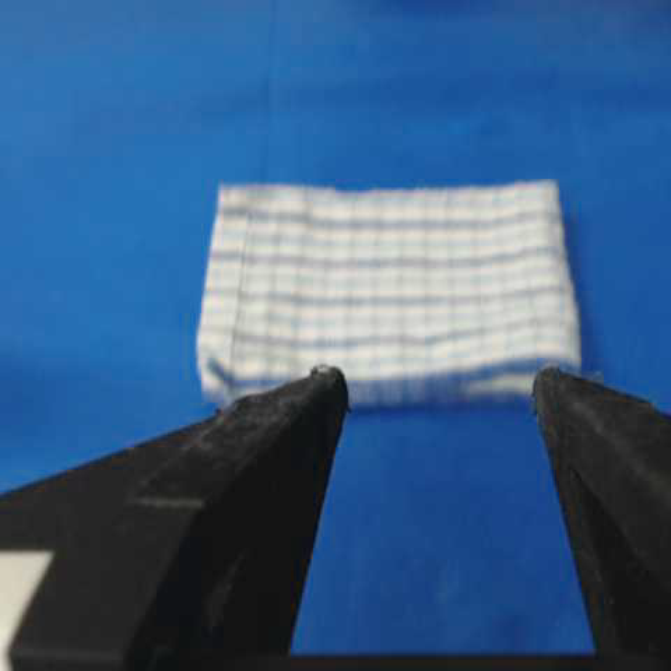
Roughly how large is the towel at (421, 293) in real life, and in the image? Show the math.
Actual size ≈ 18.1 cm
Edge pixels: (203, 297), (572, 291)
Apparent size = √((572 - 203)² + (297 - 291)²) = 369 px
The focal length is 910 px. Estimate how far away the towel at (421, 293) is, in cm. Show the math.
Distance = focal length · actual size / apparent size = 910 · 18.1 / 369 = 44.6 cm
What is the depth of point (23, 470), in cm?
39.1
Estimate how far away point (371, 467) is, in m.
0.398
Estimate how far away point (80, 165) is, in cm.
52.2
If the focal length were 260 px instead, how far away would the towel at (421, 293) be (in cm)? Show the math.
Distance = focal length · actual size / apparent size = 260 · 18.1 / 369 = 12.8 cm
